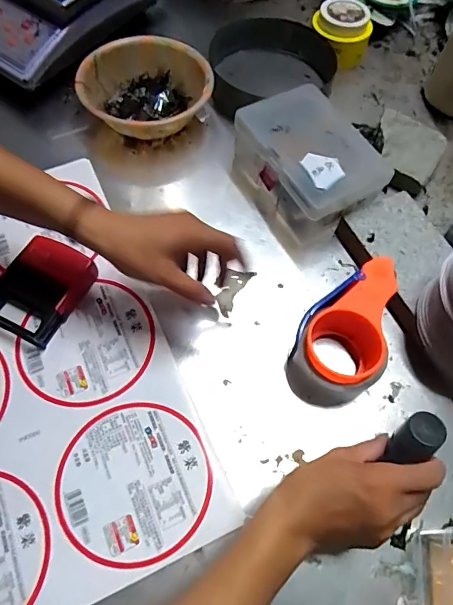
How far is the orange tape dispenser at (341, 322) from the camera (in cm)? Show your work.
Opposite edges: (376, 256), (323, 407)
Real size: about 17.6 cm
Size in pixels = sqrt((376 - 323)^2 + (407 - 256)^2) = 160 px
Focal length: about 440 px
Distance = focal length * real size / size in pixels = 440 * 17.6 / 160 = 48.4 cm
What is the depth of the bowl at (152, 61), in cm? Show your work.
Opposite edges: (74, 87), (213, 87)
Real size: about 20.1 cm
Size in pixels = 213 - 74 = 139 px
Distance = focal length * real size / size in pixels = 440 * 20.1 / 139 = 63.6 cm
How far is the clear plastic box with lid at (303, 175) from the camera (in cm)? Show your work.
Opposite edges: (246, 106), (347, 213)
Real size: about 19.3 cm
Size in pixels = sqrt((347 - 246)^2 + (213 - 106)^2) = 147 px
Distance = focal length * real size / size in pixels = 440 * 19.3 / 147 = 57.8 cm
